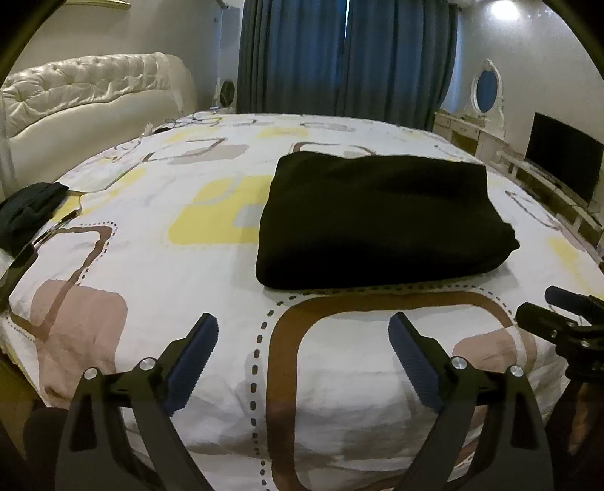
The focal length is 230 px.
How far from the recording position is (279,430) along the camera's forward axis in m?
0.103

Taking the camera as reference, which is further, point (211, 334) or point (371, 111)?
point (371, 111)

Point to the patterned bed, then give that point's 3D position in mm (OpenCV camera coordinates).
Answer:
(150, 242), at (-180, -12, 229)

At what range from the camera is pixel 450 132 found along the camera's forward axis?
7.047ft

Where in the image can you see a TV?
[566,166]

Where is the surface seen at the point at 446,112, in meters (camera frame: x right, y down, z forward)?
(1.912, -1.867, 2.227)

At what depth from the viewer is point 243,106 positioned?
2.570 metres

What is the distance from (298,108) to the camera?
2622 millimetres

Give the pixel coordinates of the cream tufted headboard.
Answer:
[86,94]

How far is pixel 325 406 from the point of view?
0.390ft

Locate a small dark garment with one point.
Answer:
(28, 212)

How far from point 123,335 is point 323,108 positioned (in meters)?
3.182

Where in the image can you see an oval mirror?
(487,87)

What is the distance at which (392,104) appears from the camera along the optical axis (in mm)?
2494

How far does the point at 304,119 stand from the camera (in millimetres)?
1184

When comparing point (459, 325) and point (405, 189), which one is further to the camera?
point (405, 189)

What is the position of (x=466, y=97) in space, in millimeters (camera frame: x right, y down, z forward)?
(2222, -2115, 2005)

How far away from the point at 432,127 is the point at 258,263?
3.469 meters

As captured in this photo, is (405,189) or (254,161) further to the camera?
(254,161)

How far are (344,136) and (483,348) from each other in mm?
859

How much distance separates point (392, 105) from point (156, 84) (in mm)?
2797

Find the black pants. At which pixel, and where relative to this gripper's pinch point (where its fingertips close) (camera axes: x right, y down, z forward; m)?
(381,219), offset (0.067, -0.063, 0.059)

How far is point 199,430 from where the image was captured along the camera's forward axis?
0.318 ft
